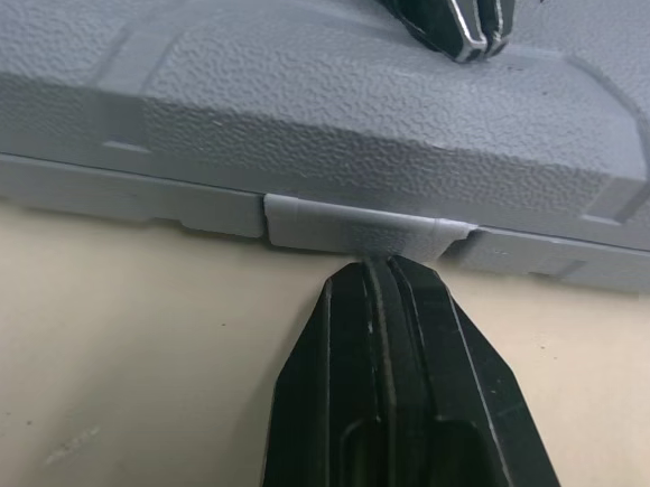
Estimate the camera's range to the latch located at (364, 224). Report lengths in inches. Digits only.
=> 3.2
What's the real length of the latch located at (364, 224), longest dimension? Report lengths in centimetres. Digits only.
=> 3.5
